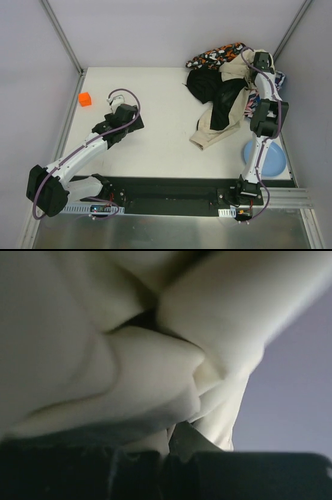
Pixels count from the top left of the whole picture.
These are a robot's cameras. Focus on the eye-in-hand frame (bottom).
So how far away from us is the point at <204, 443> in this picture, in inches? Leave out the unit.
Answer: 3.2
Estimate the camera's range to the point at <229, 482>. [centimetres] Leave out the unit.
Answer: 3.1
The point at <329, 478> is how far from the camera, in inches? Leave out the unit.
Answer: 1.2
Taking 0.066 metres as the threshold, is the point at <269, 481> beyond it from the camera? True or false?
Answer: false
